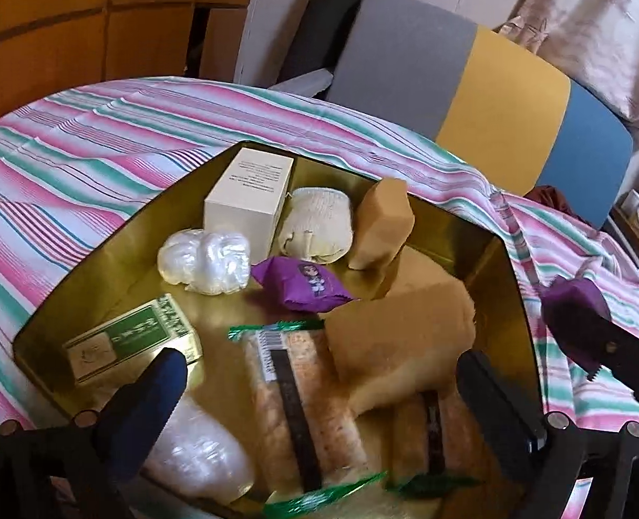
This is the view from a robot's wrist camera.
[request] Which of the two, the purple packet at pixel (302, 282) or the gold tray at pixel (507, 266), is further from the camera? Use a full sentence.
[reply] Of the purple packet at pixel (302, 282) and the gold tray at pixel (507, 266), the more remote from the camera is the gold tray.
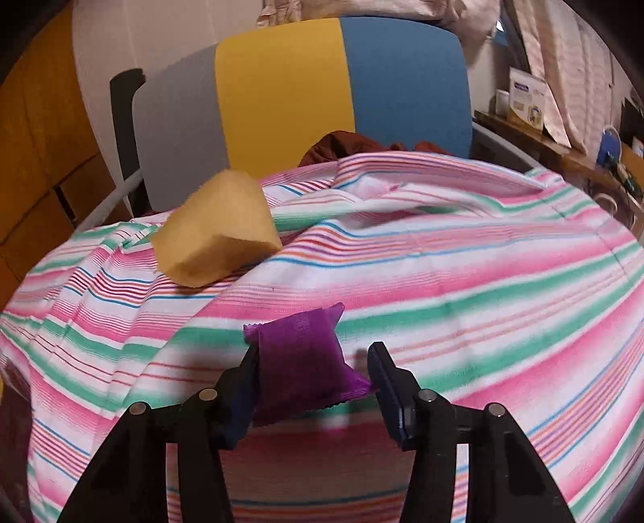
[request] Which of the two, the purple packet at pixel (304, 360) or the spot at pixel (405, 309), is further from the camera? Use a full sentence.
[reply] Of the purple packet at pixel (304, 360) and the spot at pixel (405, 309), the more remote from the camera is the spot at pixel (405, 309).
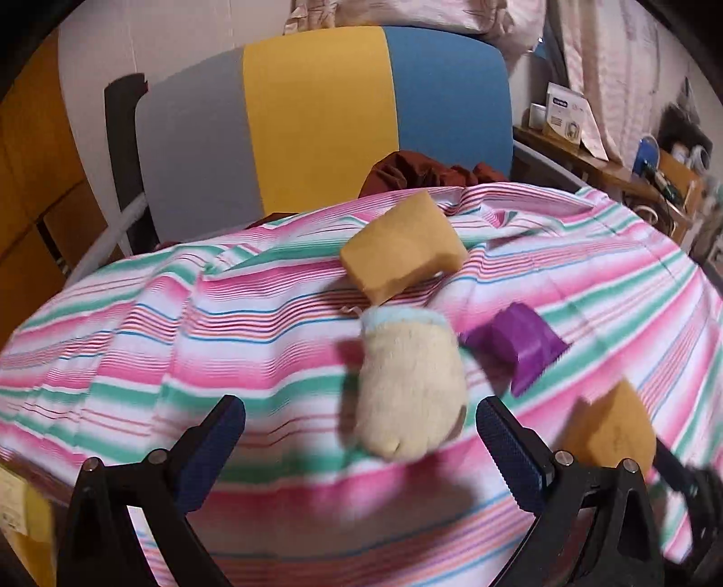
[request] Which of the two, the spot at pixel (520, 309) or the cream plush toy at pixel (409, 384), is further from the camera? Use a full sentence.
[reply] Of the spot at pixel (520, 309) and the cream plush toy at pixel (409, 384), the more remote from the camera is the spot at pixel (520, 309).
